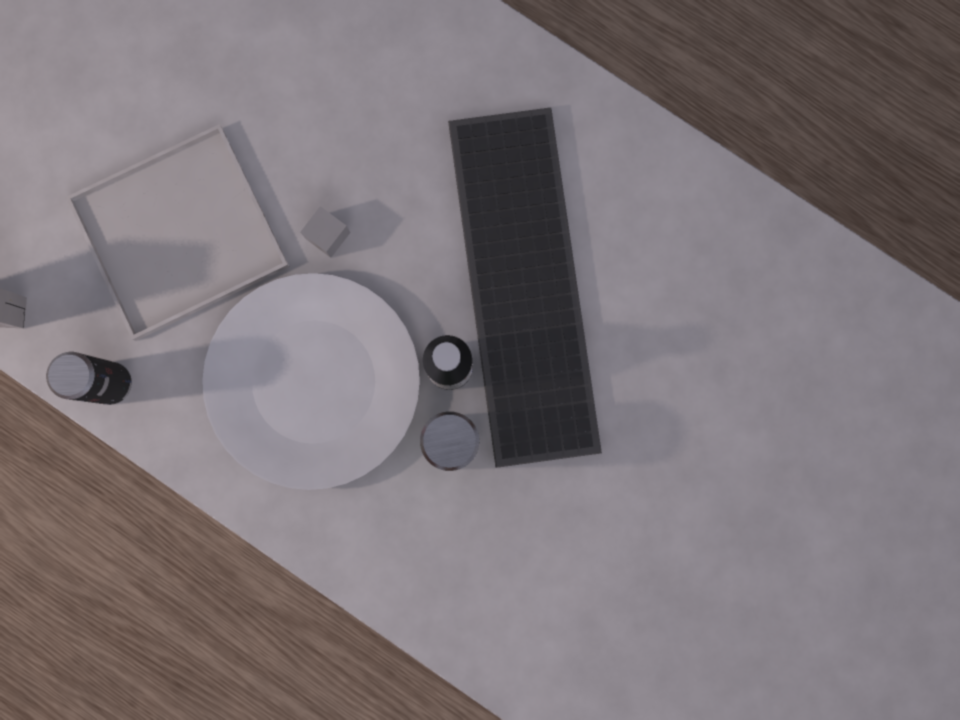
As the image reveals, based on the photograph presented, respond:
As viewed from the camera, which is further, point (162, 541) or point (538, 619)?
point (162, 541)

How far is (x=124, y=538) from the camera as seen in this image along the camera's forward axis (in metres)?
1.959

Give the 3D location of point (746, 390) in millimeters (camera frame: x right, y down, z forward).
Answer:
(327, 37, 1277)

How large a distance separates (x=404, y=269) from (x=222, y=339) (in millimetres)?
237

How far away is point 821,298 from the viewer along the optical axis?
1.287 meters

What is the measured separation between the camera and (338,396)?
1270 millimetres

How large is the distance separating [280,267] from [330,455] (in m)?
0.238

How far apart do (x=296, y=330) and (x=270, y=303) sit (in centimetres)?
4.5

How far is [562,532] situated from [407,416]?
23.5 centimetres

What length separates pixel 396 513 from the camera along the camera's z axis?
1262 mm

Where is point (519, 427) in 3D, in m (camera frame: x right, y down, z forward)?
(0.048, 0.082, 1.255)

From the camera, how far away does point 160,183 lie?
1295mm

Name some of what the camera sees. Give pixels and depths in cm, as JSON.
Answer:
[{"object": "plate", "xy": [311, 381], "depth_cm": 127.2}, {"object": "block", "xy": [325, 232], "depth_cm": 125.2}]

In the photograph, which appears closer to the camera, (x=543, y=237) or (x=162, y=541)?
(x=543, y=237)

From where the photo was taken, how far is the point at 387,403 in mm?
1264

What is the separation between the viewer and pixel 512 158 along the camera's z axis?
1285 millimetres

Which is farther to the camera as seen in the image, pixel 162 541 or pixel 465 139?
pixel 162 541

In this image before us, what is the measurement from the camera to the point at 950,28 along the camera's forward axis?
205.3 centimetres
